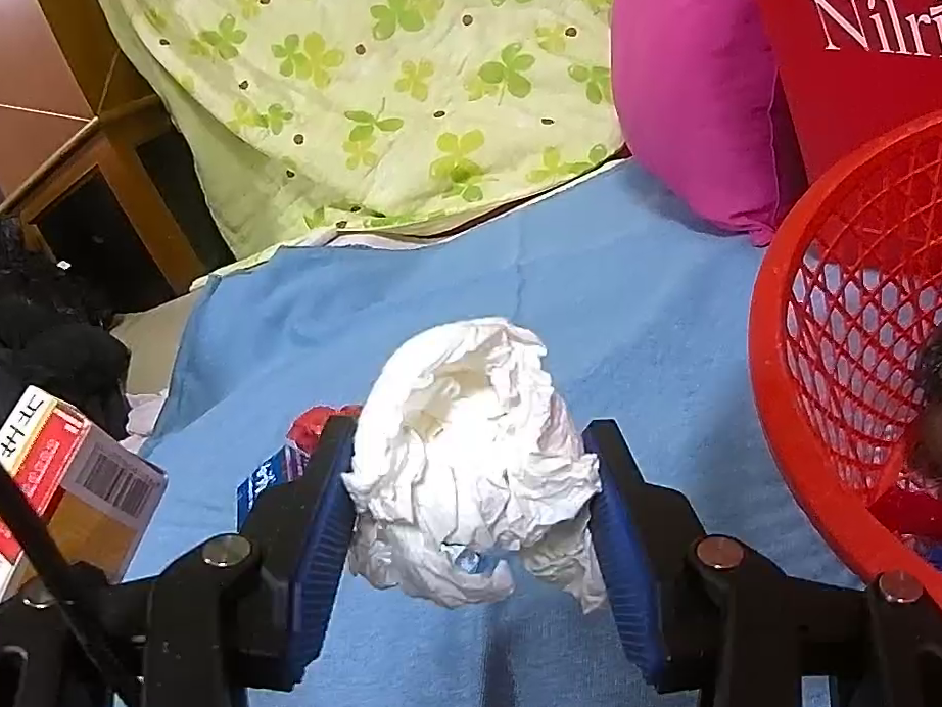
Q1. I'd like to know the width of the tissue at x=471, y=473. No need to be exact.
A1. 4 cm.

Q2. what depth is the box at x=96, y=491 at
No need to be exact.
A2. 17 cm.

